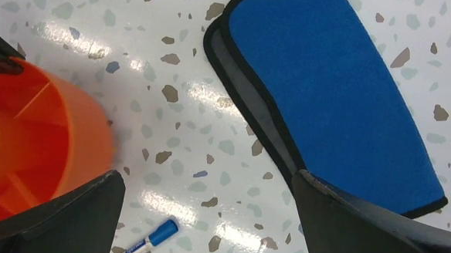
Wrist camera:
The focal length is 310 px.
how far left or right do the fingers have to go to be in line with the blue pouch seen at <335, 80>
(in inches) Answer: 5.3 right
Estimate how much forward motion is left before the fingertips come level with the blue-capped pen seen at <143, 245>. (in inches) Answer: 1.6
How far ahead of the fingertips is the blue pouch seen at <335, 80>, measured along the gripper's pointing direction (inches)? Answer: 6.8
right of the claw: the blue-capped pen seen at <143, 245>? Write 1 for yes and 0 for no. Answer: 0
